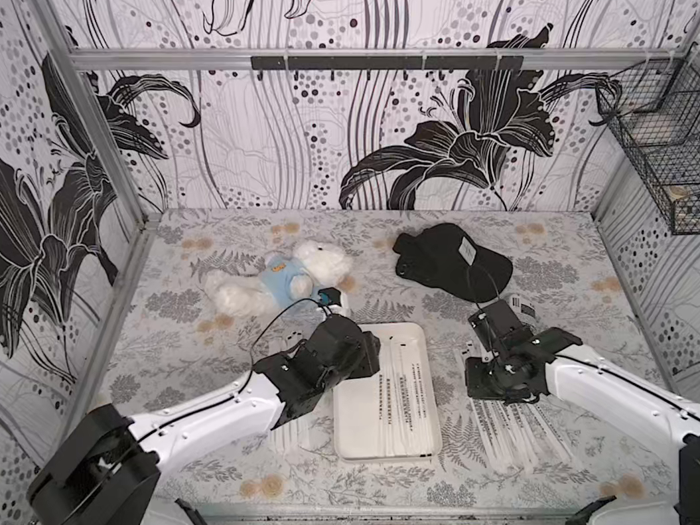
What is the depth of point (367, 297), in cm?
108.6
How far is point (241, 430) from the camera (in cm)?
55.3
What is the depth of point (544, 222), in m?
1.23
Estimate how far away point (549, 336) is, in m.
0.65
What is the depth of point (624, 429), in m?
0.53
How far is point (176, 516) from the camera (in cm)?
61.9
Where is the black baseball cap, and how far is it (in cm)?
(444, 257), 107.4 cm
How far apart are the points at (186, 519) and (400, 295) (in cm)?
61.6
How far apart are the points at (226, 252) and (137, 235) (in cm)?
27.8
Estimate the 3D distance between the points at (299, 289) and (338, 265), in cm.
11.9
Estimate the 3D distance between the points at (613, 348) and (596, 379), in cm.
51.8
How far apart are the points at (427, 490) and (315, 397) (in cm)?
33.7
